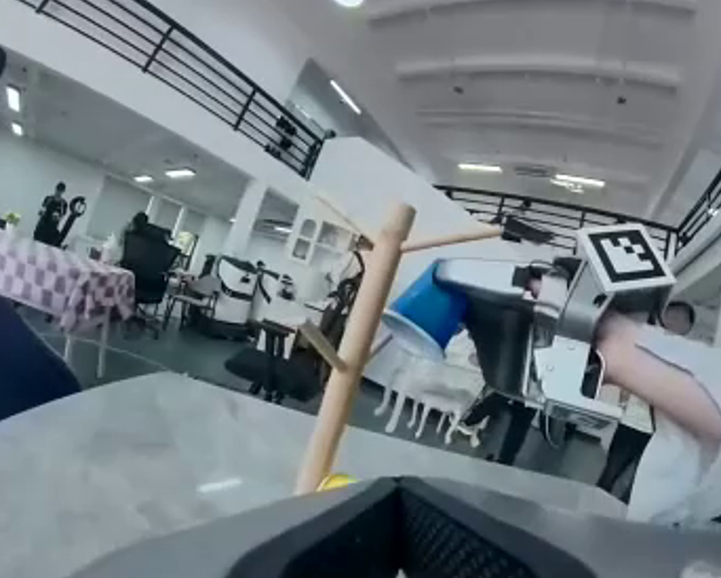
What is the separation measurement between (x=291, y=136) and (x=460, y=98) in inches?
155.05

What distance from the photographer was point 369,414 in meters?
2.98

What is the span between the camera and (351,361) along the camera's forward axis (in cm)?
21.7

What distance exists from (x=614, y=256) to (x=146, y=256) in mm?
3971

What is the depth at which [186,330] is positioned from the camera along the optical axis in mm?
3943

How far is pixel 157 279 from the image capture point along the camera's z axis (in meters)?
3.26

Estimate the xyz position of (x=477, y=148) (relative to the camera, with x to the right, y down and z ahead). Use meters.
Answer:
(3.110, -3.893, 8.053)

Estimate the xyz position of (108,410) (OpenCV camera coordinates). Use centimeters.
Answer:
(-38.6, 17.3, 39.9)

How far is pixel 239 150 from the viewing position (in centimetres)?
455.6

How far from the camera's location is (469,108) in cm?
678.9

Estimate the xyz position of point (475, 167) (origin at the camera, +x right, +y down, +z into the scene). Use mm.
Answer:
(3139, -3447, 8336)

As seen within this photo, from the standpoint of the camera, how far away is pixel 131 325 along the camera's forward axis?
3.19 m

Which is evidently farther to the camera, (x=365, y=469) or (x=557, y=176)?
(x=557, y=176)

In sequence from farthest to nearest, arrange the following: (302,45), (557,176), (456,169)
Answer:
1. (456,169)
2. (557,176)
3. (302,45)

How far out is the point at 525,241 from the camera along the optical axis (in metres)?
5.28

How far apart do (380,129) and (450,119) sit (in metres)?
1.82

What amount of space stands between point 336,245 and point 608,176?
7218mm

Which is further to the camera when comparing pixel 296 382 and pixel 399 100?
pixel 399 100

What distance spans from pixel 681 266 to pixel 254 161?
6.09m

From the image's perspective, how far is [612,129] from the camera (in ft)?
17.14

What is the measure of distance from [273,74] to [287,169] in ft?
5.35

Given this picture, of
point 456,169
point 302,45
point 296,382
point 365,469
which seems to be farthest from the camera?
point 456,169

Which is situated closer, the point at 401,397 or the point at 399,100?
the point at 401,397
